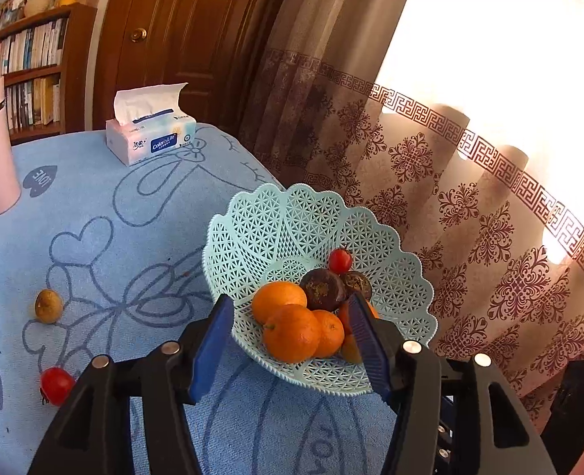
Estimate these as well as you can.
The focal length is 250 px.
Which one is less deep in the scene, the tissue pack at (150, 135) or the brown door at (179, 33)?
the tissue pack
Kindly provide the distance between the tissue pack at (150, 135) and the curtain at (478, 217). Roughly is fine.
approximately 25 inches
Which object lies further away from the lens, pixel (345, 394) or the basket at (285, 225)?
the basket at (285, 225)
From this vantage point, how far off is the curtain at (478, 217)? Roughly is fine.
approximately 17 inches
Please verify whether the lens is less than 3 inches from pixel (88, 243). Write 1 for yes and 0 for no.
0
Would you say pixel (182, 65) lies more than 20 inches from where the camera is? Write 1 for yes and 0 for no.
1
